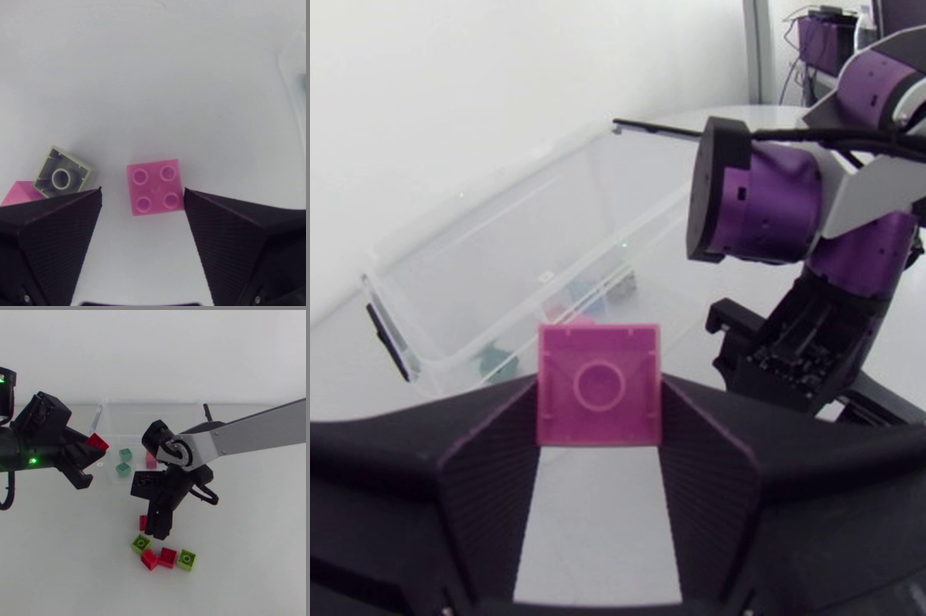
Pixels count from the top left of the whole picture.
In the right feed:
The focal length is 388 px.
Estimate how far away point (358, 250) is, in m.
0.545
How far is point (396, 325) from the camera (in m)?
0.207
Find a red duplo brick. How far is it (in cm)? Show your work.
Location: (601, 386)
Opposite edges: (598, 324), (598, 445)
Span in the image = 445 - 324 = 121 px
Actual span ~ 3.2 cm
Depth = focal length * actual span / span in the image = 388 * 3.2 / 121 = 10.3 cm
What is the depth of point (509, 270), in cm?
37.9
